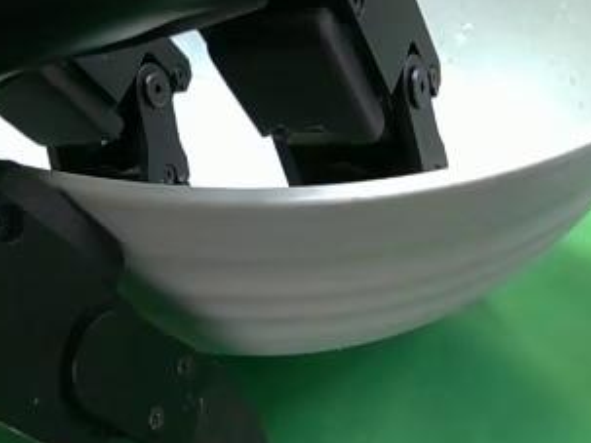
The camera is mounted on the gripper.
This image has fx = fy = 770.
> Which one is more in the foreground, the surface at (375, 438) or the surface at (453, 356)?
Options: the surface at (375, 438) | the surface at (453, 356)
the surface at (375, 438)
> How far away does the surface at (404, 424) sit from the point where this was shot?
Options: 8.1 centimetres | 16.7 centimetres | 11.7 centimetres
16.7 centimetres
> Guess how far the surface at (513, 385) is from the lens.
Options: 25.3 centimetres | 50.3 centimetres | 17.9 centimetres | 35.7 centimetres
17.9 centimetres
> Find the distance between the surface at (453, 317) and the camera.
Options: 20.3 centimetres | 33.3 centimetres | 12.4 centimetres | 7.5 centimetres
20.3 centimetres
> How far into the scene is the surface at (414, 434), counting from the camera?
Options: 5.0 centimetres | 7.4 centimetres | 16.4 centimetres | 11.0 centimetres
16.4 centimetres
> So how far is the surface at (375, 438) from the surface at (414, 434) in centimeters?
0.9 centimetres.
